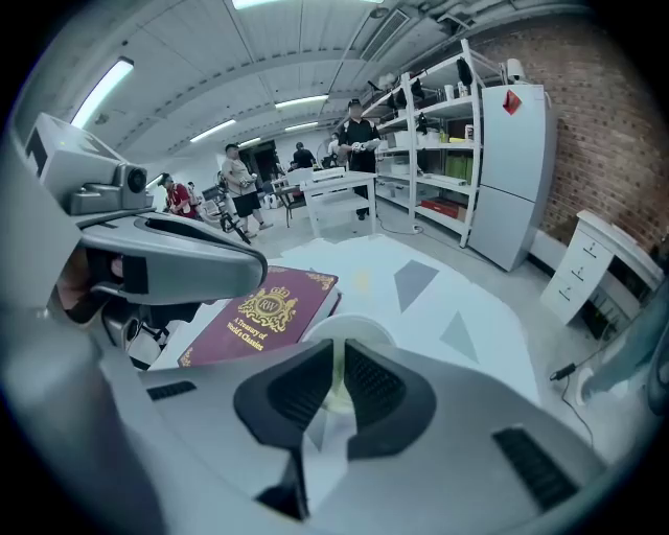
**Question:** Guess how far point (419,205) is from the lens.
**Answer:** The depth is 216.6 centimeters.

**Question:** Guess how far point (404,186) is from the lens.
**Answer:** The depth is 218.5 centimeters.

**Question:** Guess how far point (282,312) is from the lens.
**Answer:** The depth is 19.0 centimeters.

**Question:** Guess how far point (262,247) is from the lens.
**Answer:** The depth is 236.2 centimeters.

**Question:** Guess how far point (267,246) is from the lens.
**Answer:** The depth is 236.8 centimeters.

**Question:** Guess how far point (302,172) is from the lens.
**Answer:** The depth is 251.8 centimeters.

